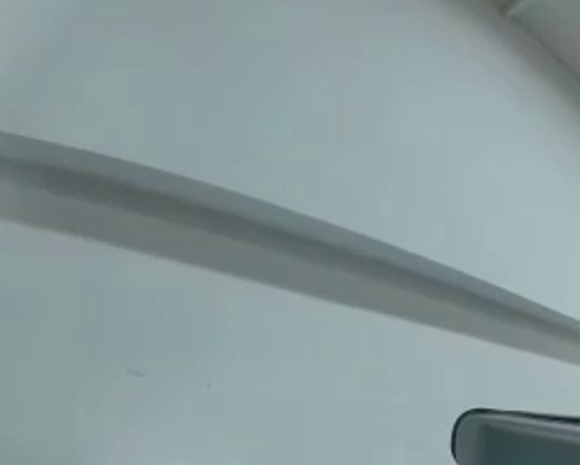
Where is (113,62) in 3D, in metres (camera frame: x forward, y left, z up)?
(0.840, 0.443, 0.433)

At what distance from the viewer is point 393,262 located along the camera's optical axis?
1.01m

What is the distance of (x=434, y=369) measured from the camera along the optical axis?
3.176ft

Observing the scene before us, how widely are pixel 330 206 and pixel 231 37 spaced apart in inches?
22.08

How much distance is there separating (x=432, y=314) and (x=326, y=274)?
39.5 centimetres

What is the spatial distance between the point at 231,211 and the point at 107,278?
35.0cm

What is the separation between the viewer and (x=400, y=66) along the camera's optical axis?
1.14 meters

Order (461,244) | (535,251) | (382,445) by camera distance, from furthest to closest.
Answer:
1. (535,251)
2. (461,244)
3. (382,445)

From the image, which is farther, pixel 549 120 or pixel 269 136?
pixel 549 120

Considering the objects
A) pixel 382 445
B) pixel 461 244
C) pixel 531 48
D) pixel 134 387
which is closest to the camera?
pixel 134 387

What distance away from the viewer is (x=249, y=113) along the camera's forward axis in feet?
2.94

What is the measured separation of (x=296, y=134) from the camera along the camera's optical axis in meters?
0.92

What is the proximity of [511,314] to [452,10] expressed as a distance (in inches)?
55.47

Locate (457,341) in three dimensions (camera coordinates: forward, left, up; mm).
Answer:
(1024, -566, -361)

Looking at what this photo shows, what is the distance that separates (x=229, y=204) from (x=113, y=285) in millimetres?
344

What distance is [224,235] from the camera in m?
0.94

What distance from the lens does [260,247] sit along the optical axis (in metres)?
0.96

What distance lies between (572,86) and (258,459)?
2.53 m

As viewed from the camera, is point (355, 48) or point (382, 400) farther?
point (355, 48)

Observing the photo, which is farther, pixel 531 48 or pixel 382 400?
pixel 531 48

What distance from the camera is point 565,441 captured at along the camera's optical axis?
6.1 cm

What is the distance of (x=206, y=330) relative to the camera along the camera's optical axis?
0.85 metres

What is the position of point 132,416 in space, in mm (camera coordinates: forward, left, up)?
(733, 399, -413)
